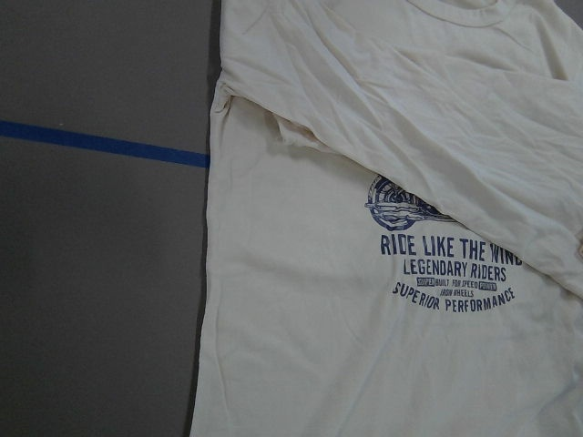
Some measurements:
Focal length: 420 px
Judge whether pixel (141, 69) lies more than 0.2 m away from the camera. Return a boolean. True
